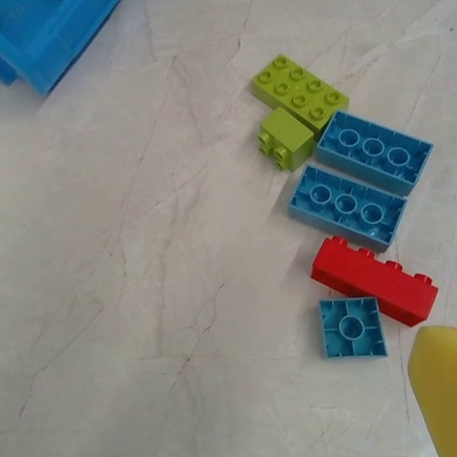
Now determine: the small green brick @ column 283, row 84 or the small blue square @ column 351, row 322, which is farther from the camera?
small green brick

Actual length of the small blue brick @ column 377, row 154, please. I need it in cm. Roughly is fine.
6

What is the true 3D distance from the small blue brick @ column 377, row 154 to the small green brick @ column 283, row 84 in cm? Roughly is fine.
8

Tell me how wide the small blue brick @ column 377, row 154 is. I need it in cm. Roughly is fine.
4

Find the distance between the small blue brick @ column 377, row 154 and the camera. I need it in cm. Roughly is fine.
29

